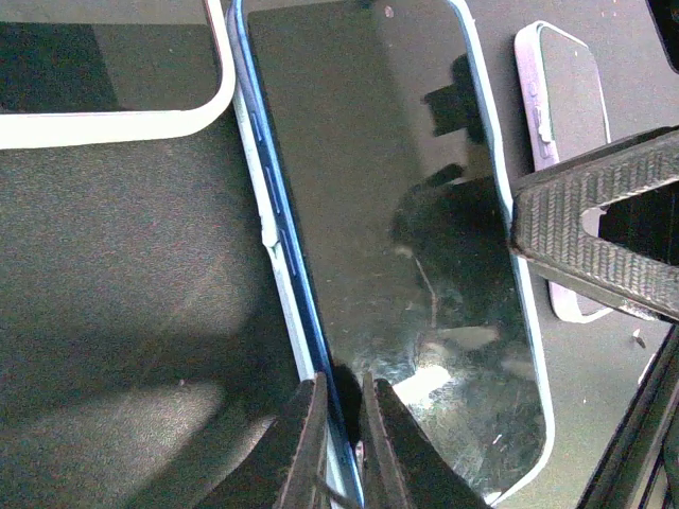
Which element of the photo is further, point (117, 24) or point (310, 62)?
point (310, 62)

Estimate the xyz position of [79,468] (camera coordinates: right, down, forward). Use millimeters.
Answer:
(-49, 39, 76)

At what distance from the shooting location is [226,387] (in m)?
0.096

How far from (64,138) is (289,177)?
0.045m

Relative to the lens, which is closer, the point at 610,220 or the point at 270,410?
the point at 270,410

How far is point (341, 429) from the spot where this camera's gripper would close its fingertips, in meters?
0.008

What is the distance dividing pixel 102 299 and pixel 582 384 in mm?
231

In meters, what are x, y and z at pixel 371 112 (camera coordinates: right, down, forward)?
(0.009, -0.040, 0.114)

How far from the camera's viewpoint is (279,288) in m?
0.104

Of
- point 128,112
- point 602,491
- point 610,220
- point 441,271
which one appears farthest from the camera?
point 602,491

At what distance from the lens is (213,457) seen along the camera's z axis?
0.092 meters

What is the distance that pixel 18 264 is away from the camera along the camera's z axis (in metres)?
0.074

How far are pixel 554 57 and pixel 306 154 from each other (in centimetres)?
17.1

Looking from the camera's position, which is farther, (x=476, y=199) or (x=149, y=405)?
(x=476, y=199)

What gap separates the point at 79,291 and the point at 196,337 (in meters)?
0.025

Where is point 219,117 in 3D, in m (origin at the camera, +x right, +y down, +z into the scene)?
(-0.030, -0.034, 0.101)

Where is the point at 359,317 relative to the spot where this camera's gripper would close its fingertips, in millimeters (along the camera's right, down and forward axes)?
(4, -18, 9)

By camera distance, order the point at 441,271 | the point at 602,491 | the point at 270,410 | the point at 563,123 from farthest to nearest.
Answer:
the point at 602,491, the point at 563,123, the point at 441,271, the point at 270,410

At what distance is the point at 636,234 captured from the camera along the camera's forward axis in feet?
0.460

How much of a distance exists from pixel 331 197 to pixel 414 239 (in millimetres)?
29

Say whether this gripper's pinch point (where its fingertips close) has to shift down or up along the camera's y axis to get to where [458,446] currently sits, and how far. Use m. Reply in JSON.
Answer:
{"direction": "down", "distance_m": 0.024}

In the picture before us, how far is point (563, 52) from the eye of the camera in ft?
0.697

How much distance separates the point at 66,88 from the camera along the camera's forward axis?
75 millimetres

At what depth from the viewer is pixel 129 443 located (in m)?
0.082

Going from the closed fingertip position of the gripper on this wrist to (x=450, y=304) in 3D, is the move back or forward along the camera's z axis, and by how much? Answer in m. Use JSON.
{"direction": "forward", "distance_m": 0.029}

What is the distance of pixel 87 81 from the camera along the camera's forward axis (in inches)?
3.06

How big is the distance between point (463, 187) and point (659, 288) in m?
0.059
